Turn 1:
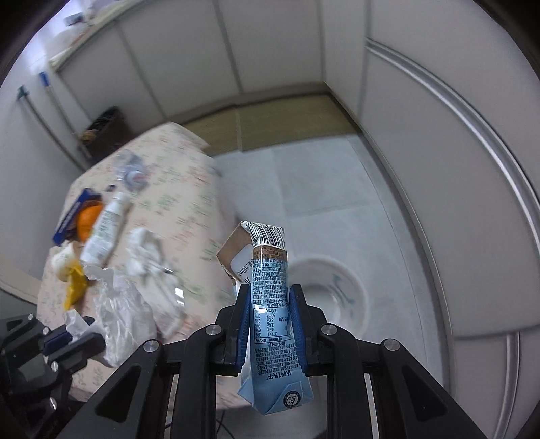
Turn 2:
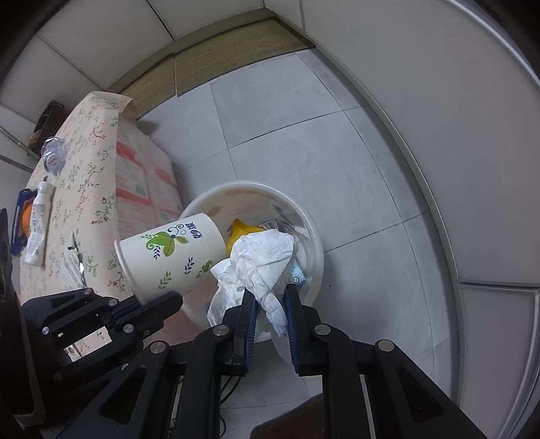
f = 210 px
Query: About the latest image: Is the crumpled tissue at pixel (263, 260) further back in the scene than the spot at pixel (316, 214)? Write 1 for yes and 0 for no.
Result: 0
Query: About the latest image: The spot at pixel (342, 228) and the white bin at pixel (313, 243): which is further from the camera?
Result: The spot at pixel (342, 228)
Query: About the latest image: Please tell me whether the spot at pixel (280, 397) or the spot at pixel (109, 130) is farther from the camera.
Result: The spot at pixel (280, 397)
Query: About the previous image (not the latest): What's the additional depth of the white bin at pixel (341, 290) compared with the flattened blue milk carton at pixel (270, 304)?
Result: About 11.5 inches
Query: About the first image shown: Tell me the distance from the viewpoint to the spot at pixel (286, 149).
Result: About 27.4 inches
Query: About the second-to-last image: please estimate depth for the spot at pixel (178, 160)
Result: About 14.9 inches
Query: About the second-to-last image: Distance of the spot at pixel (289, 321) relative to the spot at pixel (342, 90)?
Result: About 33.4 inches
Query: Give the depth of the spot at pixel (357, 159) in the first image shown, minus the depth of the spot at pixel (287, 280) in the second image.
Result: 20.8 inches
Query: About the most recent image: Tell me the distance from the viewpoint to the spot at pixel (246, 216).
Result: About 12.8 inches
